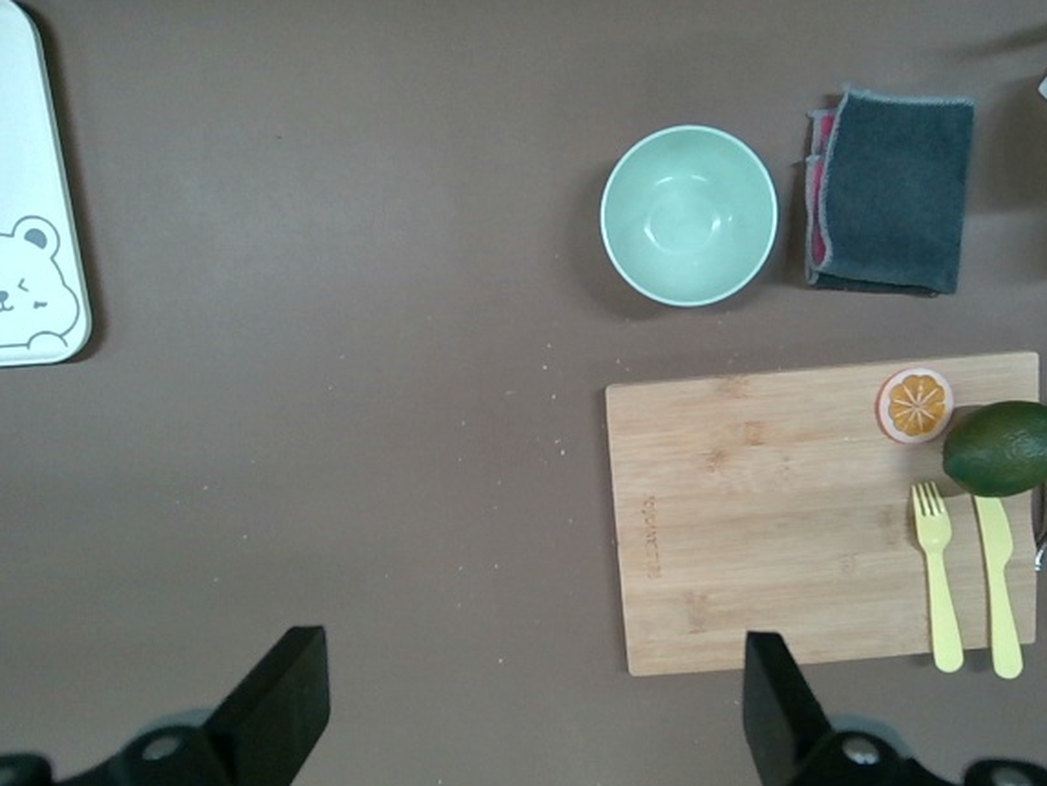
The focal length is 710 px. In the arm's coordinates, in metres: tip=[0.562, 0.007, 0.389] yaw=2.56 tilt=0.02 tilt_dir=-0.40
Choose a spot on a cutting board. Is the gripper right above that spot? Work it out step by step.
Cutting board: at (764, 514)
Where the gripper would land: (582, 407)
Gap right in the image ≈ 0.139 m
Gap up in the image ≈ -0.084 m
Image right, in the arm's axes = (cos(yaw), sin(yaw)) = (cos(2.56), sin(2.56)) = (-0.836, 0.549)
Image up, in the arm's axes = (-sin(yaw), cos(yaw)) = (-0.549, -0.836)
Move = gap right * image right + gap up * image up = 0.139 * (-0.836, 0.549) + (-0.084) * (-0.549, -0.836) = (-0.070, 0.147) m
New position = tip + move = (0.562, 0.007) + (-0.070, 0.147) = (0.492, 0.154) m
Distance to move = sqrt((-0.070)^2 + 0.147^2) = 0.163 m
Lined up (within 0.02 m)? 0.163 >= 0.02, so no
